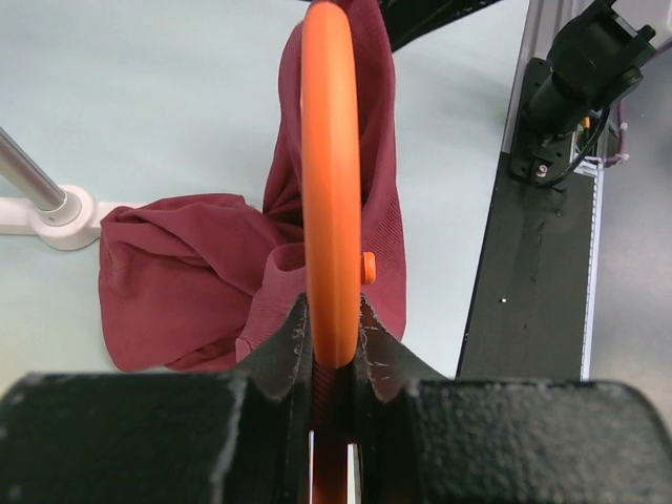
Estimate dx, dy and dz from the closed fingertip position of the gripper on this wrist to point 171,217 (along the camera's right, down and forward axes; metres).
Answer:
(-0.142, -0.050, 0.201)

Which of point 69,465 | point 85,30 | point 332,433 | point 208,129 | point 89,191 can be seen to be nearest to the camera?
point 69,465

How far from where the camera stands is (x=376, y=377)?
7.6 centimetres

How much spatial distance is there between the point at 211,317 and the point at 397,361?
284 mm

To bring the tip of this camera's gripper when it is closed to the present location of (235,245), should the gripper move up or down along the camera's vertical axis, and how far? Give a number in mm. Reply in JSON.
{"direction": "up", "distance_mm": 26}

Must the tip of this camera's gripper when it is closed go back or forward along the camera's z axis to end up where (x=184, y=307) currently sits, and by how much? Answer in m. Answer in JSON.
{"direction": "forward", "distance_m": 0.190}

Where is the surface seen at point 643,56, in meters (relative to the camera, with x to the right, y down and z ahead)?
(0.277, -0.182, 0.372)

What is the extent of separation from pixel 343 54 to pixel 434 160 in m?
0.426

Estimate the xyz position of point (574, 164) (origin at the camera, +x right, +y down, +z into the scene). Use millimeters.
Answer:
(265, -103, 458)

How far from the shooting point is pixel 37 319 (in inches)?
14.18

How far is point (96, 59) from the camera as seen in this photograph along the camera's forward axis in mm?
472

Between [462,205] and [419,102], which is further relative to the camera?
[419,102]

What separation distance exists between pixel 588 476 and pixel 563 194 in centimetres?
52.2

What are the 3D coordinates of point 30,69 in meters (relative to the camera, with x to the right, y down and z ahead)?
(-0.347, -0.208, 0.457)

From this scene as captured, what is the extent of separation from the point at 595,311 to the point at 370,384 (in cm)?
44.8

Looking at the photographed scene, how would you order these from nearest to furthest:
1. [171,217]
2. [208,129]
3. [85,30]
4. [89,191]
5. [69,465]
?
[69,465], [171,217], [89,191], [208,129], [85,30]

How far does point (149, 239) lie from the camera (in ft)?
1.154

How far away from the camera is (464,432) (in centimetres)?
3.1

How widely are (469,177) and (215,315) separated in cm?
32.1

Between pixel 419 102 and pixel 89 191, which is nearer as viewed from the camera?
pixel 89 191

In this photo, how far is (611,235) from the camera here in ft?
1.538

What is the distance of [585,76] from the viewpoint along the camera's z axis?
400 millimetres

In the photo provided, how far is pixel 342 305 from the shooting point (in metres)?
0.083

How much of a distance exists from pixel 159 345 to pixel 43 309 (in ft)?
0.410

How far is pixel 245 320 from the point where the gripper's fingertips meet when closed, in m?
0.215

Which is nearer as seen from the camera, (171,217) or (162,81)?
(171,217)

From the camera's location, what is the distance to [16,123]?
429 millimetres
